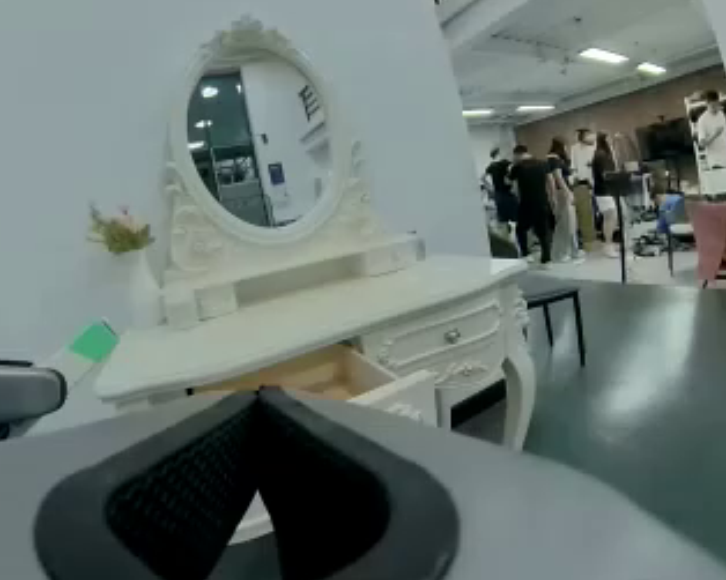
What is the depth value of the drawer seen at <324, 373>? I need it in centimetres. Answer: approximately 74.6 cm
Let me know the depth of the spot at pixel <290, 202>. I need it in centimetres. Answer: approximately 102.0 cm
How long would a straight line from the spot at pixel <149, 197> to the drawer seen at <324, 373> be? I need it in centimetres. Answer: approximately 64.4 cm
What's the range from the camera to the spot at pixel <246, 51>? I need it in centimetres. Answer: approximately 85.7 cm
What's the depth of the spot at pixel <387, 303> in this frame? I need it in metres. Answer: approximately 0.752 m
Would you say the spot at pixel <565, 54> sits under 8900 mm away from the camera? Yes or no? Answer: yes
